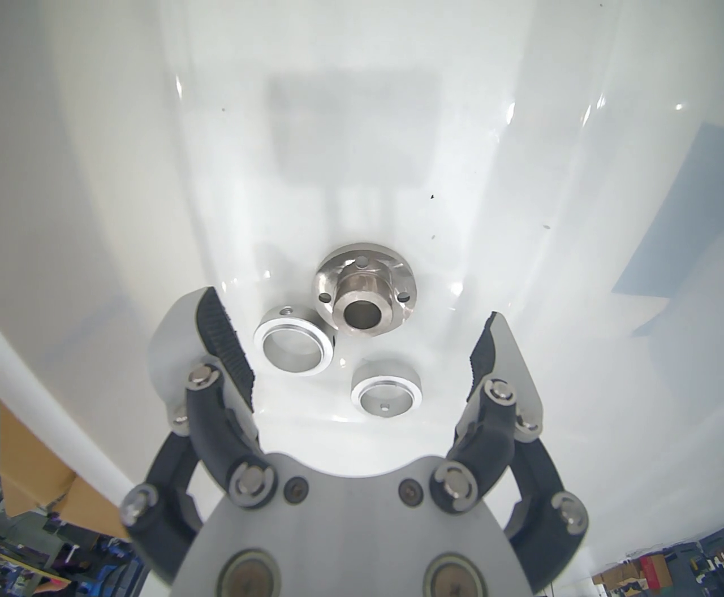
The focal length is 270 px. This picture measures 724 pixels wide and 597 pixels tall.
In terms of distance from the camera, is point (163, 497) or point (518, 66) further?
point (518, 66)

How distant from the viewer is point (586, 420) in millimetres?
213

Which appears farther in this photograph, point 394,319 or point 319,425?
point 319,425

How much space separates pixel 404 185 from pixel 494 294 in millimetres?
79

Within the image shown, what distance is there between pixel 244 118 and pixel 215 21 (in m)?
0.03

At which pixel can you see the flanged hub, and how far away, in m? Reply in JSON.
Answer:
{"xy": [365, 295], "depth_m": 0.125}

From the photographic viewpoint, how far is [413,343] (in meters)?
0.17

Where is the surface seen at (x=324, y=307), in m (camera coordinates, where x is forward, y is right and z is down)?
(0.149, -0.016, 0.003)

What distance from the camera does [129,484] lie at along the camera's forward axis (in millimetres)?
105

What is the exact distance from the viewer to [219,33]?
0.305ft

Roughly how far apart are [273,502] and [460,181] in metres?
0.13

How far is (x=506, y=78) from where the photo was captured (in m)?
0.10

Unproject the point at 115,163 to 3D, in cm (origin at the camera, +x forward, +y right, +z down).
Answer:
(12.2, -11.4, -6.6)

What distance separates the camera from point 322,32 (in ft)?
0.30

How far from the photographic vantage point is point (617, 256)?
131 mm

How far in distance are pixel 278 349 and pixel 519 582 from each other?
157 mm

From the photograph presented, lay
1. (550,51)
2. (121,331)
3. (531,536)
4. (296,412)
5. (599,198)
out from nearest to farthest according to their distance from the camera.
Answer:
1. (531,536)
2. (550,51)
3. (599,198)
4. (121,331)
5. (296,412)

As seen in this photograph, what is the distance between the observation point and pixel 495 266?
14.0cm
